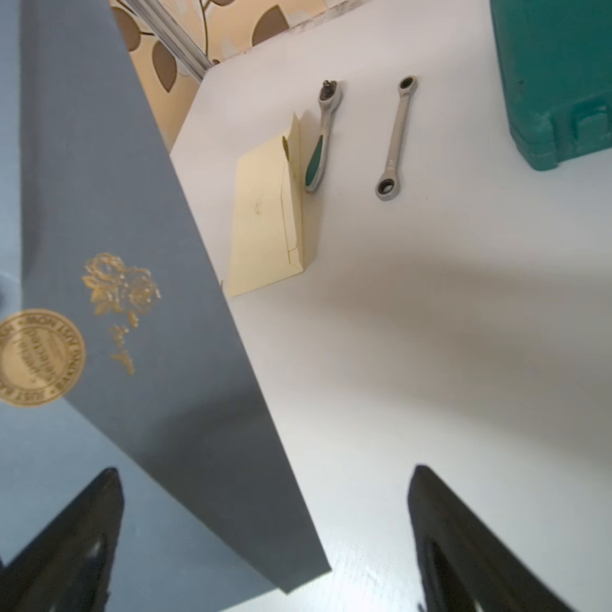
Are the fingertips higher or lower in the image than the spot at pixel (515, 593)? Higher.
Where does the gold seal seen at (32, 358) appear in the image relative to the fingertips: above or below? Above.
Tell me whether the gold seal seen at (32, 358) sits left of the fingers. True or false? True.
